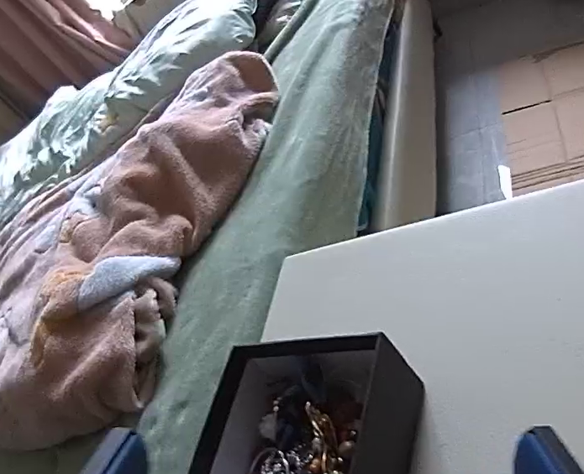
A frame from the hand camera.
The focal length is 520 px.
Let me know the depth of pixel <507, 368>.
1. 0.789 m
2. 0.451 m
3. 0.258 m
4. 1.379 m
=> 3. 0.258 m
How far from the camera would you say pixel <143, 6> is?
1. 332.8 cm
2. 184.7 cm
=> 2. 184.7 cm
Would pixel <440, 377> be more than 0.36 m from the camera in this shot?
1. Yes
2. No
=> 2. No
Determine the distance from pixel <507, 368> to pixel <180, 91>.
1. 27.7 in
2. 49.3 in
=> 1. 27.7 in
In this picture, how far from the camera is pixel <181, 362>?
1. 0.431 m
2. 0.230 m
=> 1. 0.431 m
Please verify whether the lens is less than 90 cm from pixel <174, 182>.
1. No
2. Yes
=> 2. Yes
